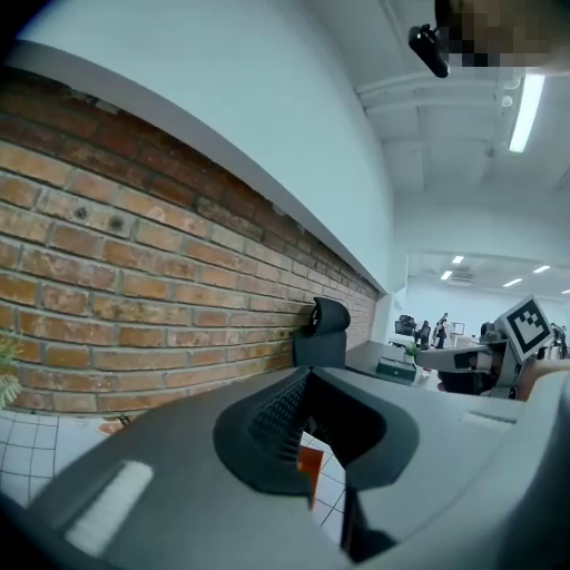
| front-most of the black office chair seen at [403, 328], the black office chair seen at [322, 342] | The black office chair seen at [322, 342]. |
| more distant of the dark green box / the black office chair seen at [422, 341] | The black office chair. |
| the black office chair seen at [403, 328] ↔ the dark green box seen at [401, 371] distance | 3839 millimetres. |
